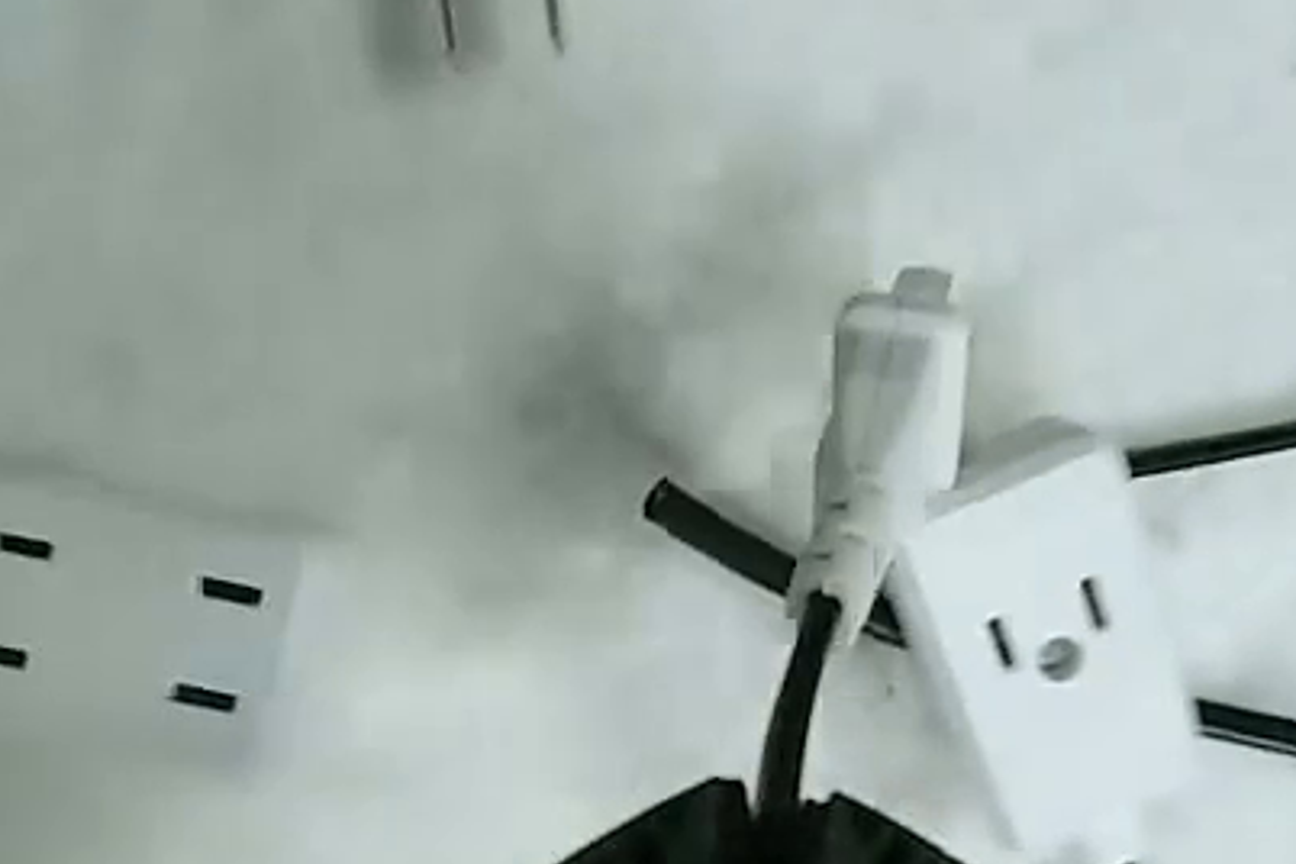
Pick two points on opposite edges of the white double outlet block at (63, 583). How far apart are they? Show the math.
Actual size ~ 3.0 cm
Edge pixels: (39, 737), (80, 483)
Size in pixels = sqrt((80 - 39)**2 + (737 - 483)**2) = 257 px
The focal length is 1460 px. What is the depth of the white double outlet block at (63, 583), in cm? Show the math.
Depth = focal length * actual size / size in pixels = 1460 * 3.0 / 257 = 17.0 cm
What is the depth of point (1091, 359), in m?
0.204
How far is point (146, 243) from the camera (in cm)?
17.7
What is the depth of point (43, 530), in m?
0.169
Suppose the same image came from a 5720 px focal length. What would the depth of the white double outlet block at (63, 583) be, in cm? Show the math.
Depth = focal length * actual size / size in pixels = 5720 * 3.0 / 257 = 66.8 cm
